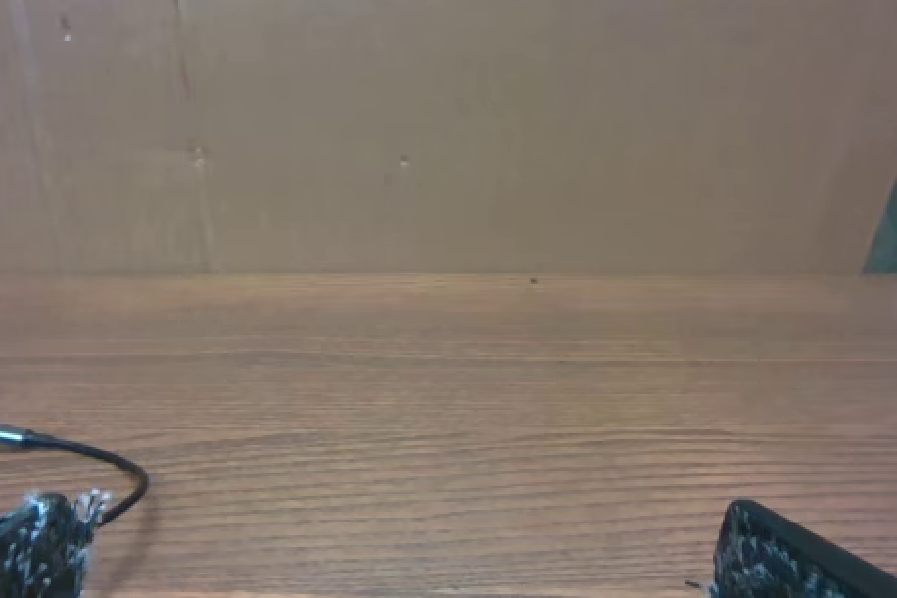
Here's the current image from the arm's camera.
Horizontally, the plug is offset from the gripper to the left.
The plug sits 39.7 centimeters from the camera.
